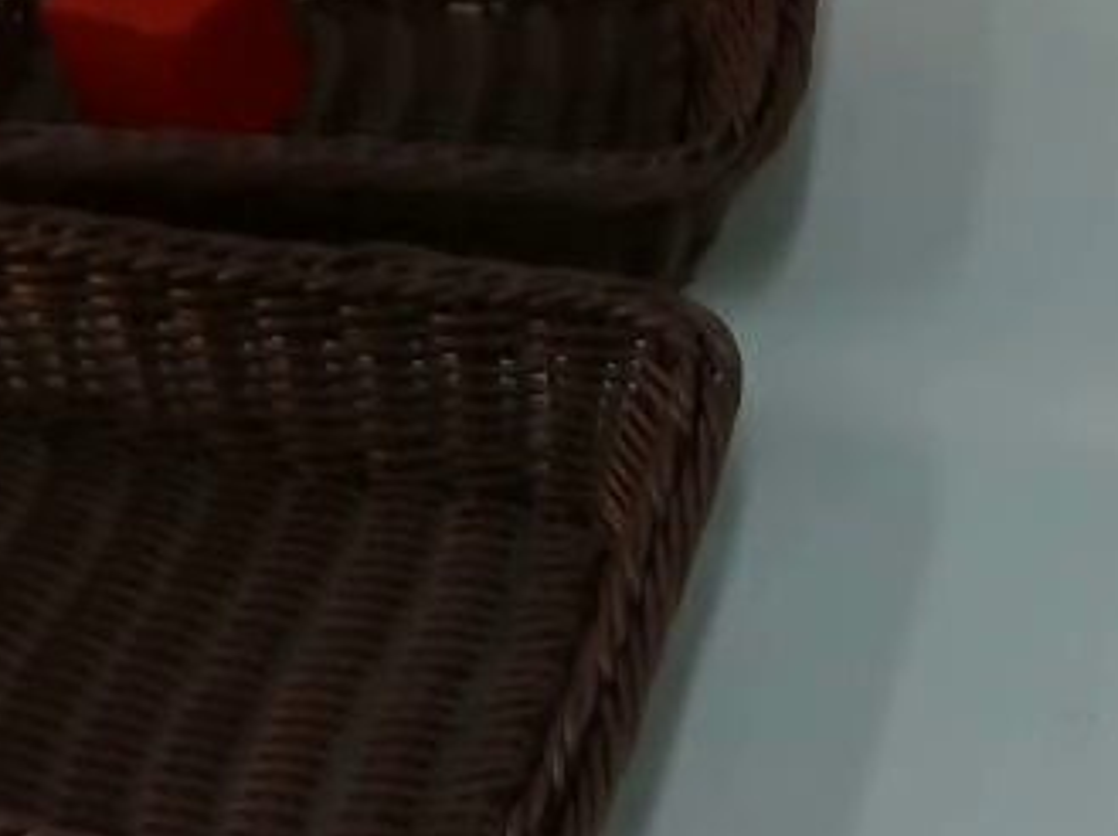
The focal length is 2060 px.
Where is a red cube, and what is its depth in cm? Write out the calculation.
Location: (175, 35)
Edge pixels: (45, 22), (293, 22)
Span in the image = 293 - 45 = 248 px
Real span: about 7.0 cm
Depth = focal length * real span / span in the image = 2060 * 7.0 / 248 = 58.1 cm
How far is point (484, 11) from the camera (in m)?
0.669
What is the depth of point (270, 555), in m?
0.524
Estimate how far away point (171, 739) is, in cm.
48.6
